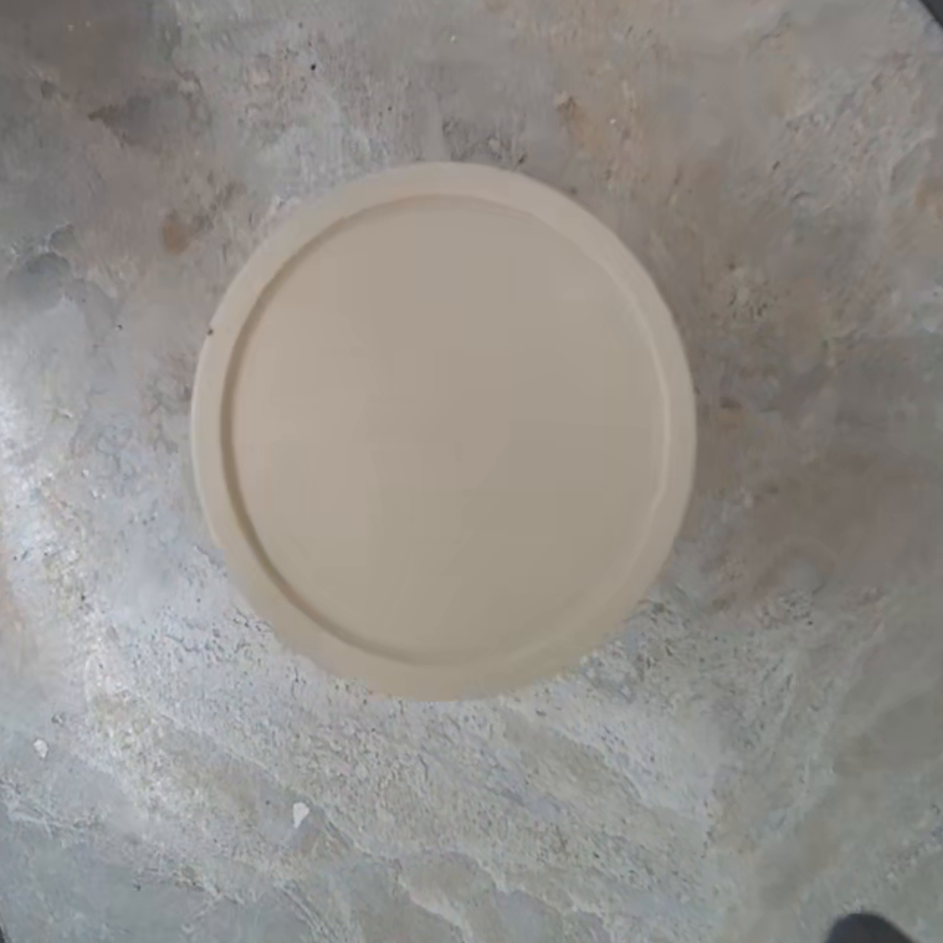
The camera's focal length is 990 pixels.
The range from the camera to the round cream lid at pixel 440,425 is 161 mm.
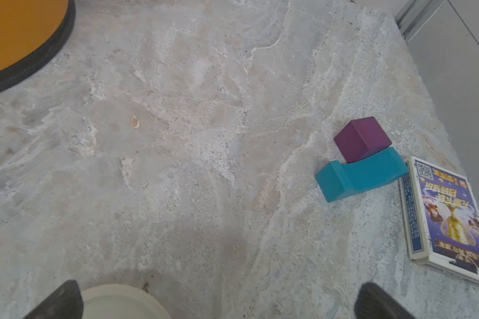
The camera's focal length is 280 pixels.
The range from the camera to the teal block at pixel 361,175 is 246 mm.
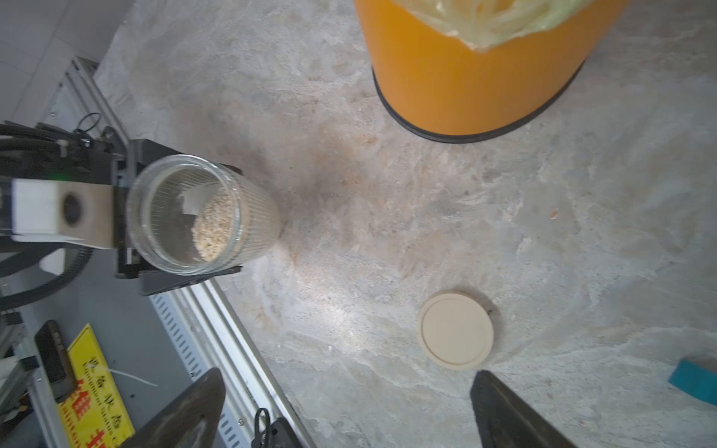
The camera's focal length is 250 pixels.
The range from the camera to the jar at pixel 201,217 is 215 mm.
